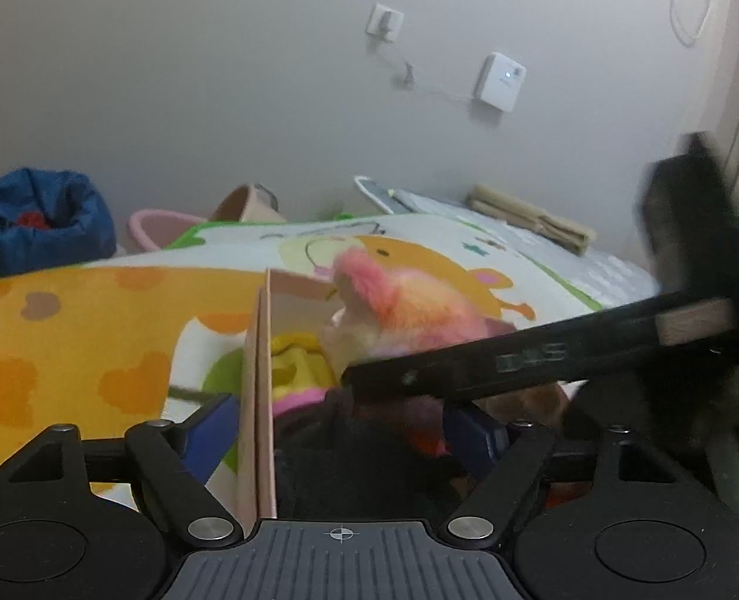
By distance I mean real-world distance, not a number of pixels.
Operator: distance between the spot at 612,1 and the spot at 196,101? No need to be exact.
Robot: 1396 millimetres
Operator: Seen from the camera, which is farther off, the spot at 196,101 or the spot at 524,183?
Robot: The spot at 524,183
Operator: please estimate depth for the spot at 612,1
No need to be exact.
Robot: 1095 millimetres
